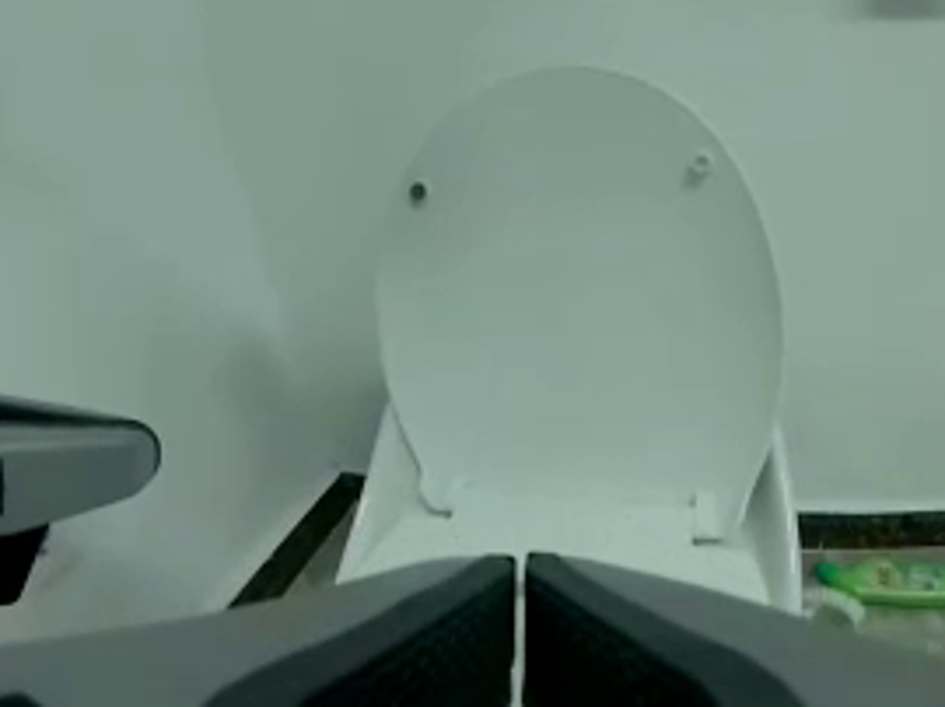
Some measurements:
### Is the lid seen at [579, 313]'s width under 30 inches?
Yes

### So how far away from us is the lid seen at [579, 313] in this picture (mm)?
The camera is 455 millimetres from the lid seen at [579, 313].

